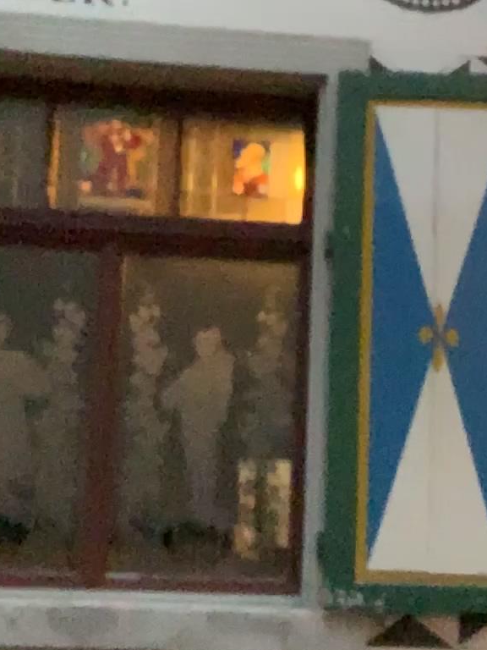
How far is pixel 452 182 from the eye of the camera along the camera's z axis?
4792 millimetres

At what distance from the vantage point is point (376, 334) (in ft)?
15.4

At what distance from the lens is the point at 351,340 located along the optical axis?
15.6 ft

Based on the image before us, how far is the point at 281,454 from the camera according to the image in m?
4.97

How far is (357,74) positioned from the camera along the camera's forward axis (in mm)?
4915

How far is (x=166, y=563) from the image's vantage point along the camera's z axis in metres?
4.91

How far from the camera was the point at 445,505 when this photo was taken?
463cm

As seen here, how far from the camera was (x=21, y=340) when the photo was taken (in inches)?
199
